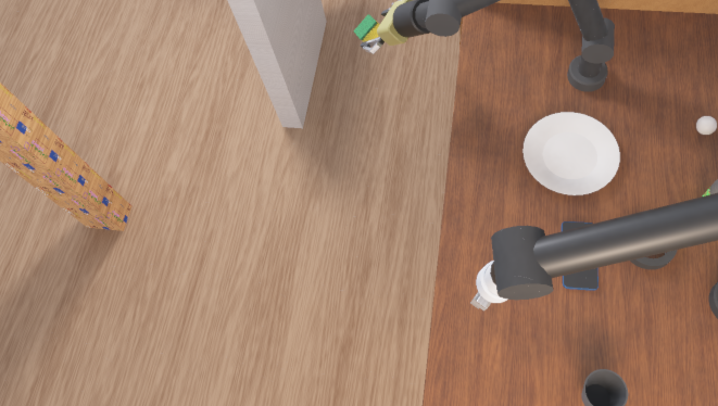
[INFO] nearer the camera, point 342,193 or the sponge @ 367,29: the sponge @ 367,29
[INFO] nearer the camera, the cup @ 604,392 or point 175,250: the cup @ 604,392
[INFO] nearer the camera, point 680,402 or the ball @ 706,125: point 680,402
